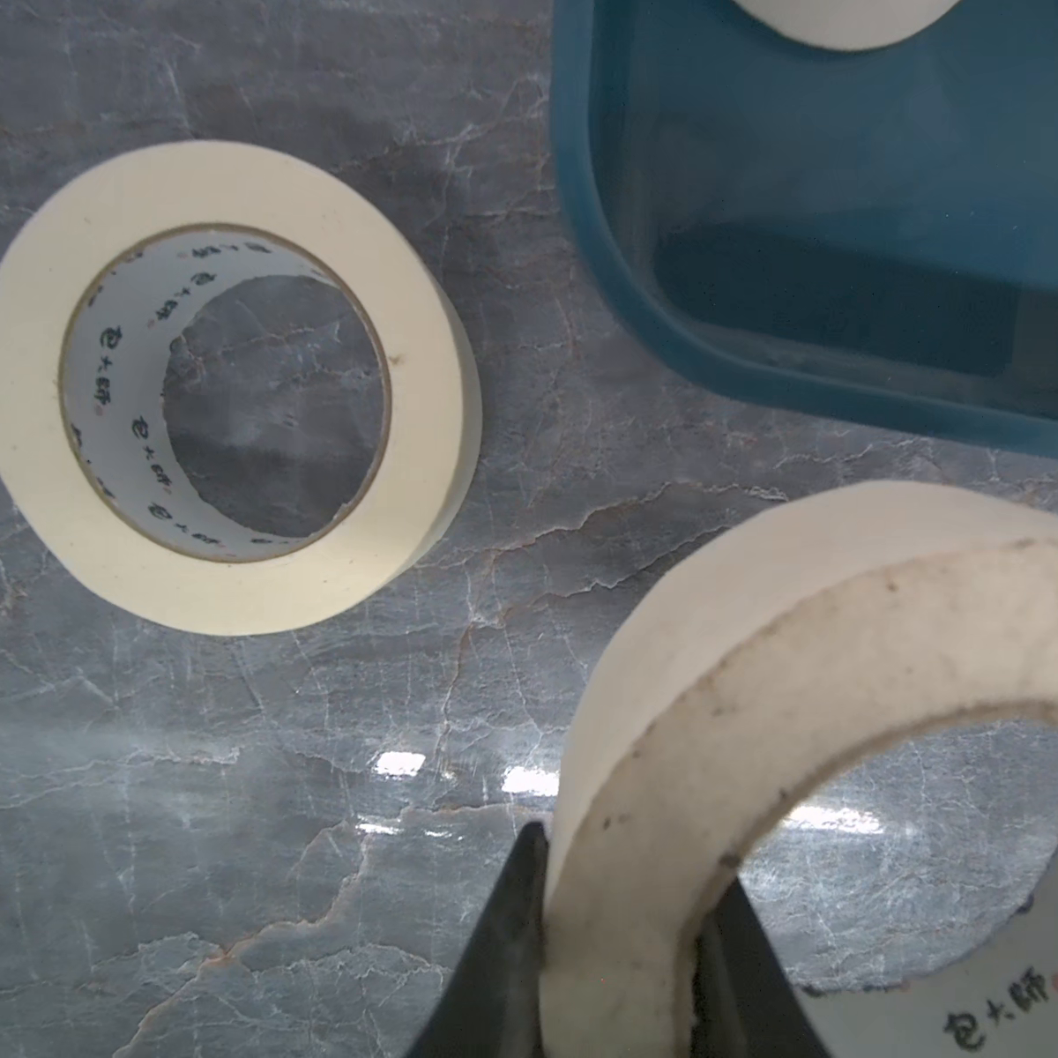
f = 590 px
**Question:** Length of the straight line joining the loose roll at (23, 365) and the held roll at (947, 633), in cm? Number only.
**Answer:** 20.4

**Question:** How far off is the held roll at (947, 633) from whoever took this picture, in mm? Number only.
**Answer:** 66

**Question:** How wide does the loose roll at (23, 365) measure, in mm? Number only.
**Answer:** 116

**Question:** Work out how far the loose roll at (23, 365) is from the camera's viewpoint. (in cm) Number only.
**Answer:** 14.4

